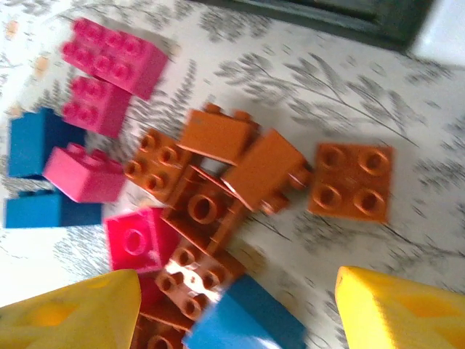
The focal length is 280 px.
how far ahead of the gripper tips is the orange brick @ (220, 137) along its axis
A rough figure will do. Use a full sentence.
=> The fingertips would draw level with the orange brick @ (220, 137) after a forward move of 0.05 meters.
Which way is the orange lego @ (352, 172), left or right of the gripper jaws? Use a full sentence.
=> In this image, the orange lego @ (352, 172) sits on the gripper's right.
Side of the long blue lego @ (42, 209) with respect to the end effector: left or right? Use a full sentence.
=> With respect to the fingers, the long blue lego @ (42, 209) is located on the left.
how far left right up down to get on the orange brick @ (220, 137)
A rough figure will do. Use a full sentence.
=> The sideways and vertical offset from the gripper's axis to the orange brick @ (220, 137) is 0.01 meters to the left and 0.03 meters up.
